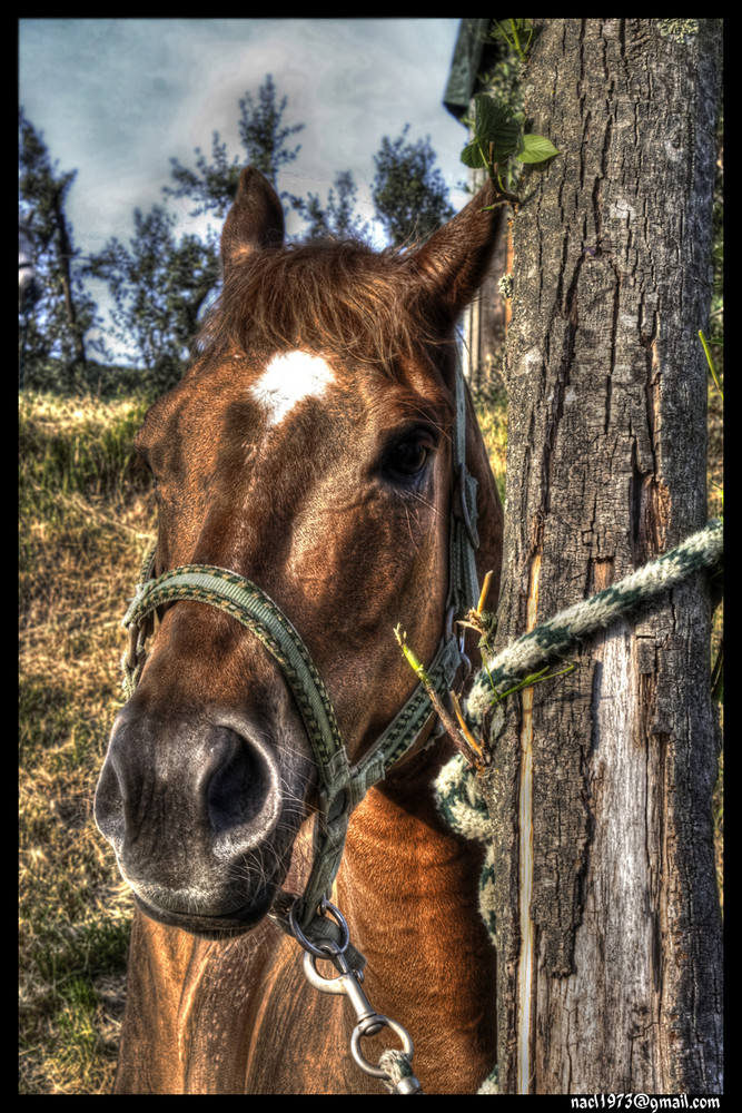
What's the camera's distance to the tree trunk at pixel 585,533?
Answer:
64.6 centimeters
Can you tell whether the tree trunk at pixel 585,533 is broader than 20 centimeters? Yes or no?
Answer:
No
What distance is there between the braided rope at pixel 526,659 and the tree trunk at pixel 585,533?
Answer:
9.5 centimeters
